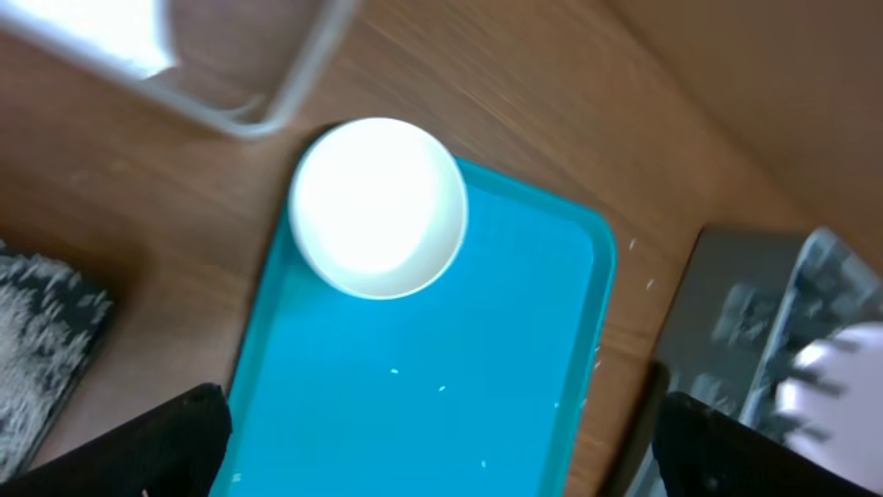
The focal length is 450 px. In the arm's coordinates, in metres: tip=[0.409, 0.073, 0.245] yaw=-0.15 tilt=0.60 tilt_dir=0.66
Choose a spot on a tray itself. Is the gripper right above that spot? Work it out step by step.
Tray itself: pixel (409, 395)
Where the gripper would land: (293, 282)
Error right in the image ~ 0.090 m
Error up in the image ~ -0.097 m
Image right, in the arm's axes = (cos(yaw), sin(yaw)) = (cos(-0.15), sin(-0.15)) = (0.989, -0.149)
Image up, in the arm's axes = (-sin(yaw), cos(yaw)) = (0.149, 0.989)
Move = error right * image right + error up * image up = 0.090 * (0.989, -0.149) + (-0.097) * (0.149, 0.989) = (0.075, -0.109) m
New position = tip + move = (0.409, 0.073) + (0.075, -0.109) = (0.484, -0.036) m
Distance to move = sqrt(0.075**2 + (-0.109)**2) = 0.132 m
Lined up (within 0.02 m)? 0.132 >= 0.02, so no
